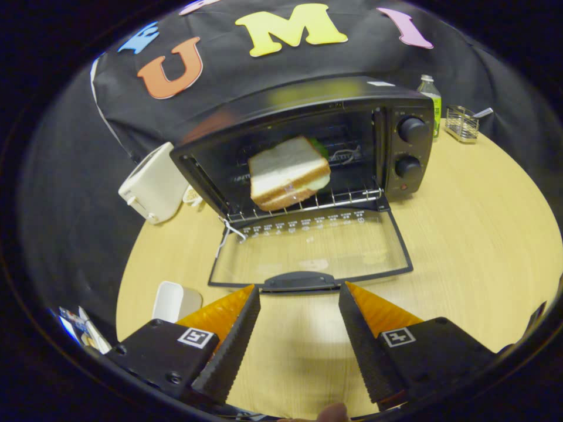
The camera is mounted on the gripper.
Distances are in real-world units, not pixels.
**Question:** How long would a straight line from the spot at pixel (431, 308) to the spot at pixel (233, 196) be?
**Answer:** Close to 37.0 cm.

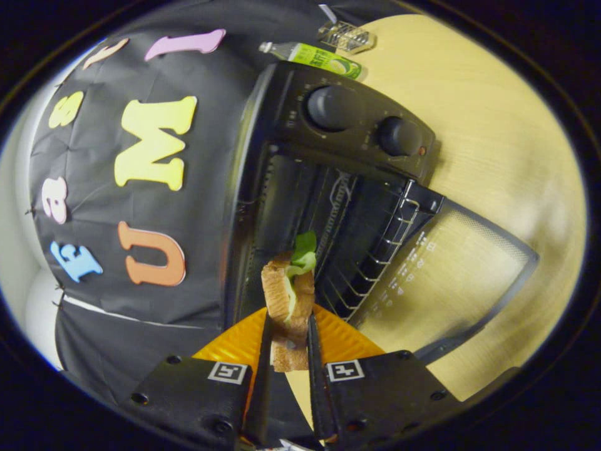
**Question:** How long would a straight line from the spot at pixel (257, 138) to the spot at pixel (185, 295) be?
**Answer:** Close to 81.2 cm.

